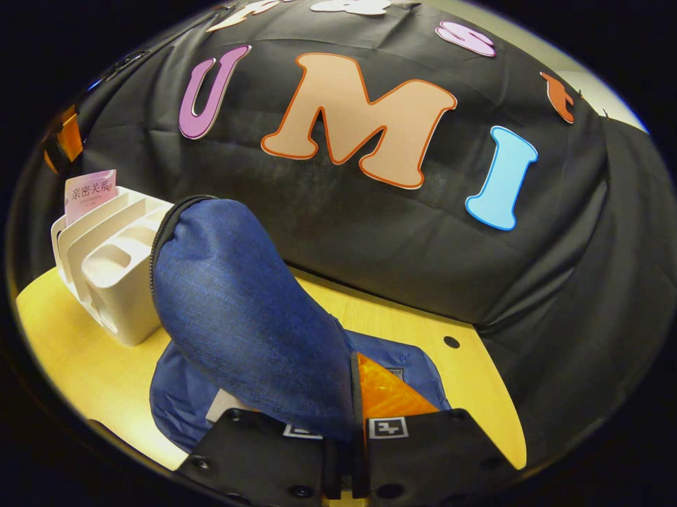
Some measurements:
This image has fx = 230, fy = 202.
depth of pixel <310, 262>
52.1 cm
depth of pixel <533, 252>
46.8 cm
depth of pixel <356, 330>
43.3 cm
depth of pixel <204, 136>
39.1 cm
